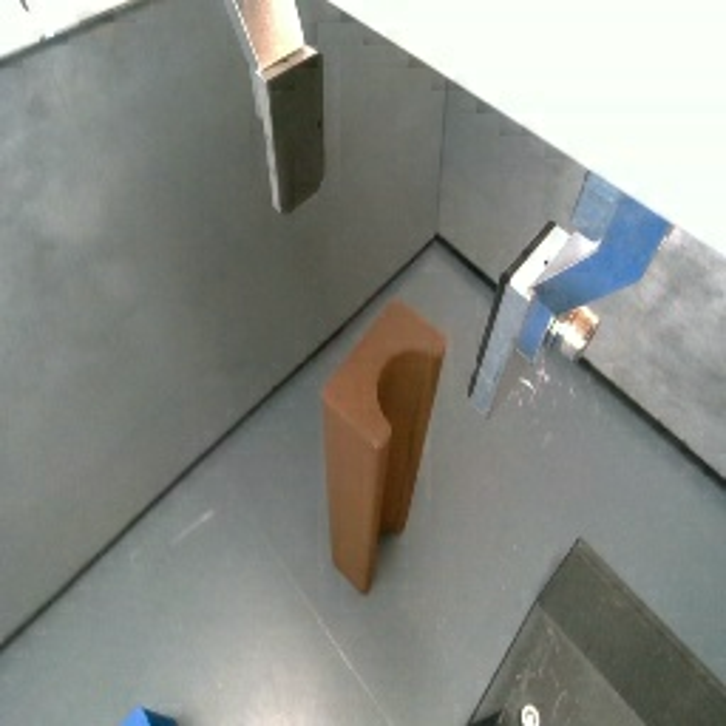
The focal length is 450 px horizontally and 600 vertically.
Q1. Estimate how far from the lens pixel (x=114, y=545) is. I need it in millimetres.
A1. 290 mm

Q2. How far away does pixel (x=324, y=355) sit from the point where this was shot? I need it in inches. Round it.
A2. 14 in

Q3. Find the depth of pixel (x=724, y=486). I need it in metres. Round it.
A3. 0.32 m

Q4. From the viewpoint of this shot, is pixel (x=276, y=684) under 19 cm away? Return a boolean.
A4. false

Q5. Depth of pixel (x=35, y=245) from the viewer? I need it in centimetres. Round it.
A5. 26 cm

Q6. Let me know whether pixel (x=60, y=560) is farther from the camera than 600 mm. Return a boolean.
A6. false

